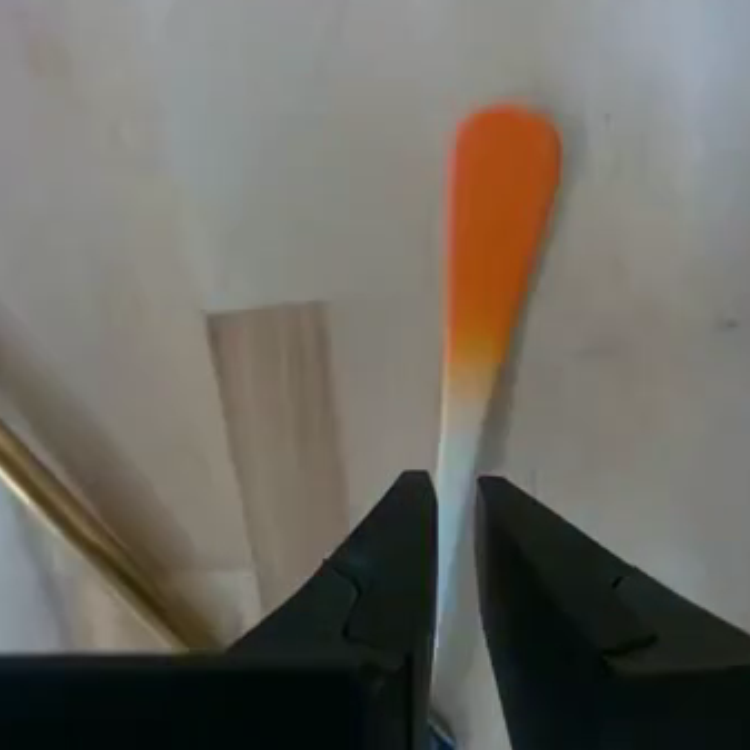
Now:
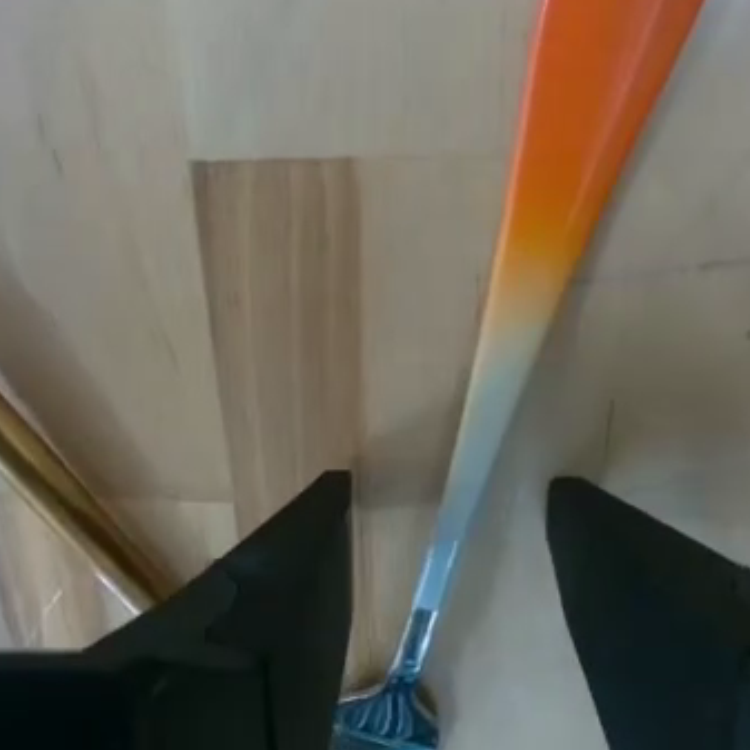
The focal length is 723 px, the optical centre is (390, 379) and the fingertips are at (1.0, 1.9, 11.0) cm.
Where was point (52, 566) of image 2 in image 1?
[115, 631]
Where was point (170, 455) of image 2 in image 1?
[203, 533]
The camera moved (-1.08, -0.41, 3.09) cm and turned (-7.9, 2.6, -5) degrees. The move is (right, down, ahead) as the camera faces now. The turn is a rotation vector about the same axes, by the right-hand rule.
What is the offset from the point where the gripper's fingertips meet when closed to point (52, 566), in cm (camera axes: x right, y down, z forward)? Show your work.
In image 1: (115, 631)
Lens distortion: small
Without the rotation = (115, 631) rotated by (7.9, -2.6, 5) degrees = (71, 502)
Parallax in y = 502 - 566 = -64 px
Pixels from centre = 502 - 379 = 123 px
Depth = (focal length × move down - pixels from centre × move ahead) / parallax = (723 × (-0.41) - 123 × 3.09) / (-64) = (-296.43 - 380.07) / (-64) = -676.5 / (-64) = 10.6 cm
Right of the camera = (x - centre x) × depth / focal length = (52 - 390) × 10.6 / 723 = -5.0 cm
Down from the camera = (y - centre y) × depth / focal length = (566 - 379) × 10.6 / 723 = 2.7 cm
From the fingertips = (right, down, depth) - fingertips = (-5.0, 2.7, 10.6) - (1.0, 1.9, 11.0) = (-6.0, 0.8, -0.4) cm
If I closed now, would that point be between the fingertips? no
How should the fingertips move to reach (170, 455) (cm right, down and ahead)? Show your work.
In image 1: (203, 533)
Lens distortion: small
Without the rotation = (203, 533) rotated by (7.9, -2.6, 5) degrees = (163, 414)
Parallax in y = 414 - 455 = -41 px
Pixels from centre = 414 - 379 = 35 px
Depth = (focal length × move down - pixels from centre × move ahead) / parallax = (723 × (-0.41) - 35 × 3.09) / (-41) = (-296.43 - 108.15) / (-41) = -404.58 / (-41) = 9.9 cm
Right of the camera = (x - centre x) × depth / focal length = (170 - 390) × 9.9 / 723 = -3.0 cm
Down from the camera = (y - centre y) × depth / focal length = (455 - 379) × 9.9 / 723 = 1.0 cm
From the fingertips = (right, down, depth) - fingertips = (-3.0, 1.0, 9.9) - (1.0, 1.9, 11.0) = (-4.0, -0.9, -1.1) cm
If I closed now, would that point be between the fingertips? maybe
